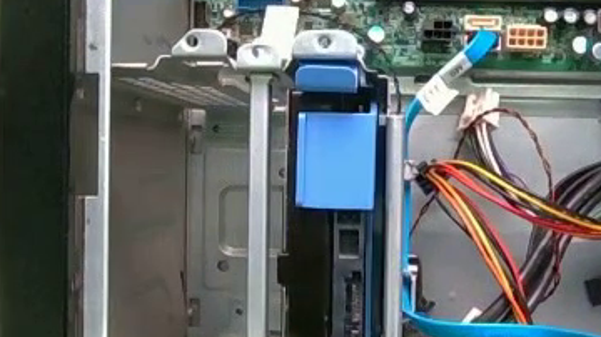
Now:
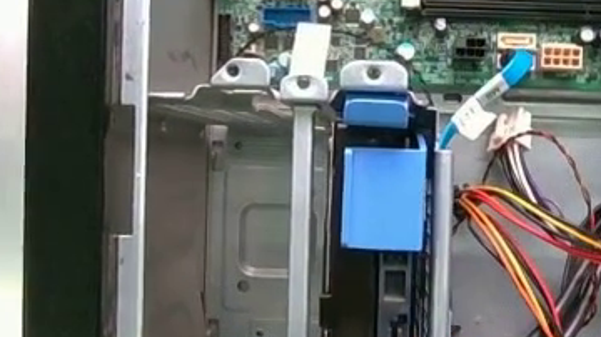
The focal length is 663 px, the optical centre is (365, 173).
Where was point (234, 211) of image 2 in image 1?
[213, 192]
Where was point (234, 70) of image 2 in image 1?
[193, 41]
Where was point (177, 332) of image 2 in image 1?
[156, 306]
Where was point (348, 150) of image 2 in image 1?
[301, 115]
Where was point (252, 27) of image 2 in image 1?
[227, 13]
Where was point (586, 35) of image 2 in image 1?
[550, 16]
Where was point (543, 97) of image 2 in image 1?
[510, 78]
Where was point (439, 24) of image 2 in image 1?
[408, 7]
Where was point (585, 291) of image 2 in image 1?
[548, 260]
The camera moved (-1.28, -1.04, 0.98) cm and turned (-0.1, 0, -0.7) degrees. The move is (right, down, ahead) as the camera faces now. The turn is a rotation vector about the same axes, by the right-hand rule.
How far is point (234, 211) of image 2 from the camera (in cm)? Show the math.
Same point in image 1: (213, 192)
Lens distortion: small
Without the rotation = (213, 192) rotated by (0.1, 0, 0.7) degrees = (213, 189)
Shift in y = 189 − 211 = -22 px
Pixels from centre = 189 − 173 = 16 px
Depth = (focal length × move down − pixels from centre × move ahead) ÷ shift = (663 × (-1.04) − 16 × 0.98) ÷ (-22) = (-689.52 − 15.68) ÷ (-22) = -705.2 ÷ (-22) = 32.1 cm
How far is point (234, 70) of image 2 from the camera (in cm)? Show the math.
Same point in image 1: (193, 41)
Lens distortion: small
Without the rotation = (193, 41) rotated by (0.1, 0, 0.7) degrees = (195, 38)
Shift in x = 195 − 234 = -39 px
Pixels from centre = 195 − 365 = -170 px
Depth = (focal length × move right − pixels from centre × move ahead) ÷ shift = (663 × (-1.28) − (-170) × 0.98) ÷ (-39) = (-848.64 − (-166.6)) ÷ (-39) = -682.04 ÷ (-39) = 17.5 cm
